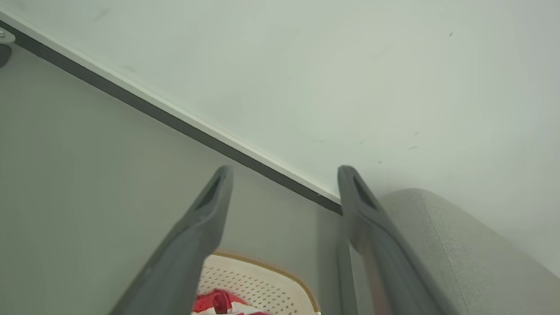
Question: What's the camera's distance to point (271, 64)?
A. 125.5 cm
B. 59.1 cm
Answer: B

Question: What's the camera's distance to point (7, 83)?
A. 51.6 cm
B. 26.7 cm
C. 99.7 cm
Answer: A

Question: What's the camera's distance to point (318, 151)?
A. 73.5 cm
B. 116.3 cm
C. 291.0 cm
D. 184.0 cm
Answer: A

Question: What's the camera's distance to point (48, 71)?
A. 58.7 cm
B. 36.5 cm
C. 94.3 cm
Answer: A

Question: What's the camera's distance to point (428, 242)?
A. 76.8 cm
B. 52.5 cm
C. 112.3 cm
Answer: B

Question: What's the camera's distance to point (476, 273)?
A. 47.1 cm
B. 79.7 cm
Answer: A

